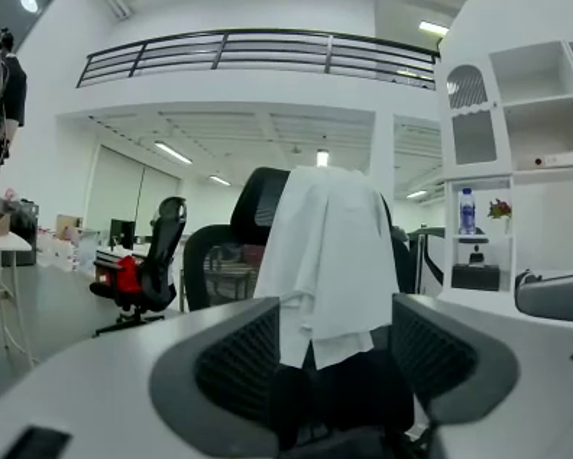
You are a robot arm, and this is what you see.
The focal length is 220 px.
which one closer to camera, the surface at (508, 67) or the surface at (251, 264)?
Answer: surface at (251, 264)
which one closer to camera, the surface at (167, 26) or the surface at (374, 133)?
Answer: surface at (374, 133)
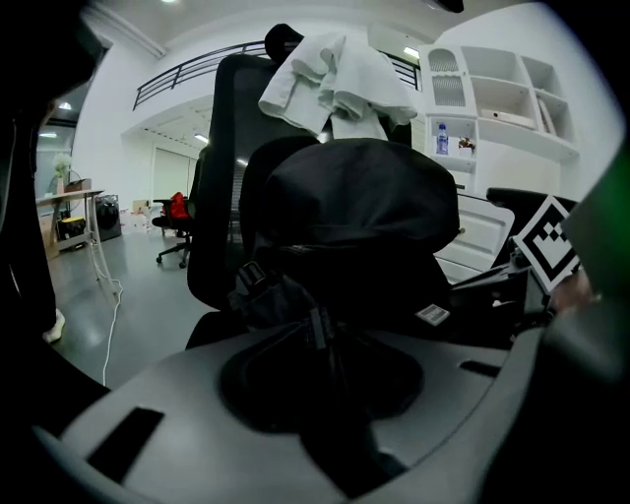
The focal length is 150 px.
which one closer to camera, the surface at (188, 210) or the surface at (358, 124)?
Answer: surface at (358, 124)
